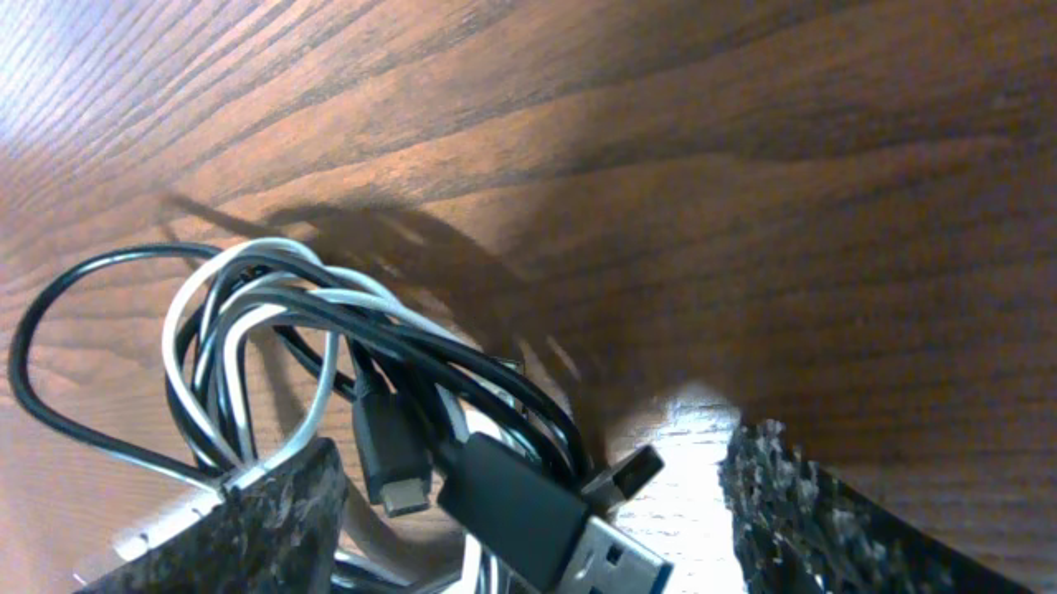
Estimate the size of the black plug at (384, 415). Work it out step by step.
Physical size ≈ 3.4 cm
Edges: (371, 358), (407, 512)
Size in pixels = √((407 − 371)² + (512 − 358)²) = 158 px
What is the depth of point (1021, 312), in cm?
7.2
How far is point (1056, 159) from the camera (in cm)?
6.8
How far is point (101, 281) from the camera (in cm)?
24.5
